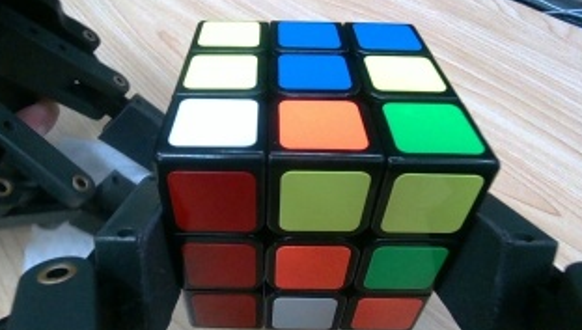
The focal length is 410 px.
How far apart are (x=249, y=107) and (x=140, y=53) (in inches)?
8.31

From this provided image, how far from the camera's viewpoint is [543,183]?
20.5 cm

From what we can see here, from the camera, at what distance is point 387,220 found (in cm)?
6.7

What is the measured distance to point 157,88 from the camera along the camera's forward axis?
22.7 cm

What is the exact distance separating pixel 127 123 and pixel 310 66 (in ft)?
0.330

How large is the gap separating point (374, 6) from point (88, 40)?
0.226m

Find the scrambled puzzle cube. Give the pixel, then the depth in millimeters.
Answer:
[316, 179], 60 millimeters

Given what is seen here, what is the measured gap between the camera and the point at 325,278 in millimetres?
76

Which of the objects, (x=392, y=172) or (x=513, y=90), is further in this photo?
(x=513, y=90)

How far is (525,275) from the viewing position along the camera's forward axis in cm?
6.4

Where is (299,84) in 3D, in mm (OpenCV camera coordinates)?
(1, -14, 71)

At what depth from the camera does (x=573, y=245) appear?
0.181 metres

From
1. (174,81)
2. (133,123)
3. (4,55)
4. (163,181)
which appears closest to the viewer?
(163,181)

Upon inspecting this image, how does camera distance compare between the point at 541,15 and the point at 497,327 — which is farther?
the point at 541,15

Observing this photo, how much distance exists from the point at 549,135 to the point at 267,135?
223 millimetres

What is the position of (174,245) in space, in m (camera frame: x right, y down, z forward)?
(-0.020, 0.014, 0.068)

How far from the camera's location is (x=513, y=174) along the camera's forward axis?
0.208 meters

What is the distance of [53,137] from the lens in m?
0.195
